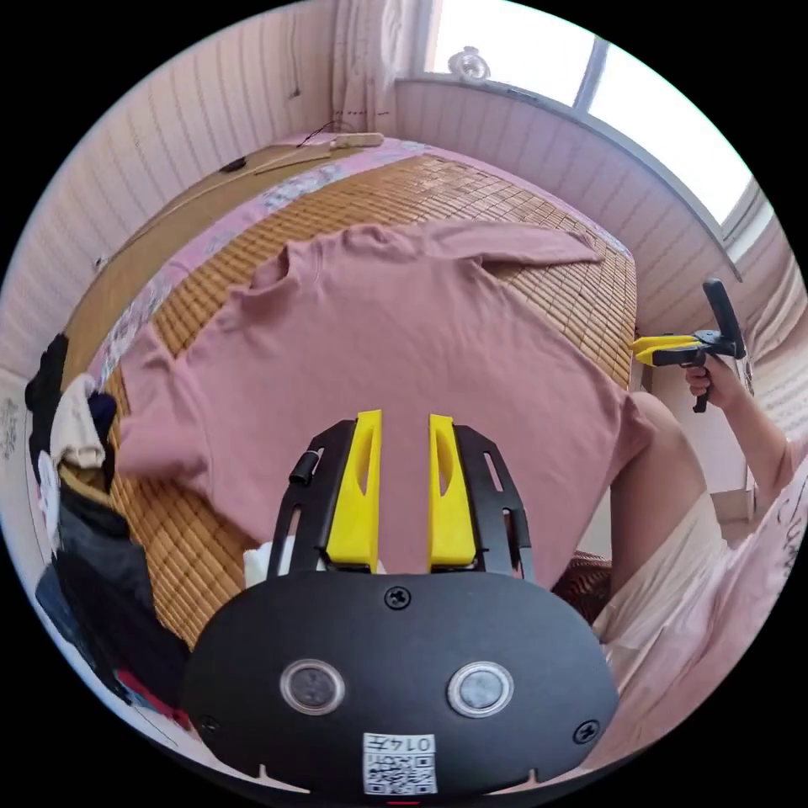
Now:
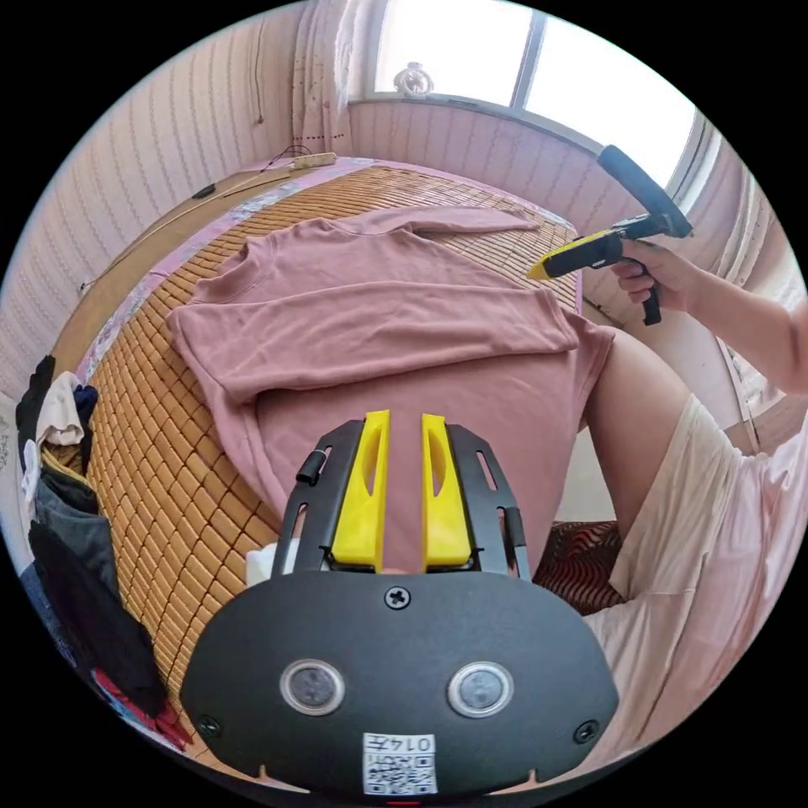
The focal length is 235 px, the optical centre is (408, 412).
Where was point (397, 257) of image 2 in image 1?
[464, 300]
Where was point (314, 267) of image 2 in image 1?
[367, 296]
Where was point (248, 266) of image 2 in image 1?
[289, 284]
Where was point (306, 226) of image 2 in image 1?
[358, 233]
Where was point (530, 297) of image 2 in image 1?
[593, 368]
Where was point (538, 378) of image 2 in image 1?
[583, 468]
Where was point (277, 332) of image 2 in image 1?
[326, 386]
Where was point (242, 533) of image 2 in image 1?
hidden
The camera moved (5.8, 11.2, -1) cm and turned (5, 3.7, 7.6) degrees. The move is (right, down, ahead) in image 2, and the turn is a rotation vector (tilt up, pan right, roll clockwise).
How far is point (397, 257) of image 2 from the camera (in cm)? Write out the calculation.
In image 1: (464, 300)
Lens distortion: too large to triangulate
Depth by eye ≈ 35.1 cm
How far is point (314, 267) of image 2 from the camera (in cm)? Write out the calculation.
In image 1: (367, 296)
Lens distortion: too large to triangulate
Depth by eye ≈ 32.8 cm
